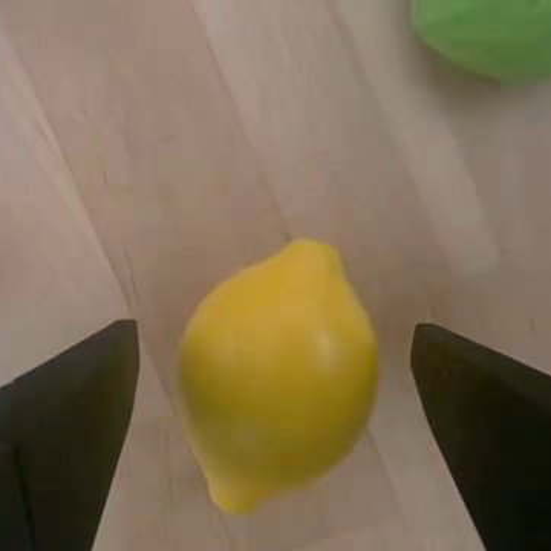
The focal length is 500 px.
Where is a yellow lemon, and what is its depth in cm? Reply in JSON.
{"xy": [280, 346], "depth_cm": 9.2}
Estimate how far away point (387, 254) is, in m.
0.12
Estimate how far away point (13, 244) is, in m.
0.14
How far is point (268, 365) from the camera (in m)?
0.09
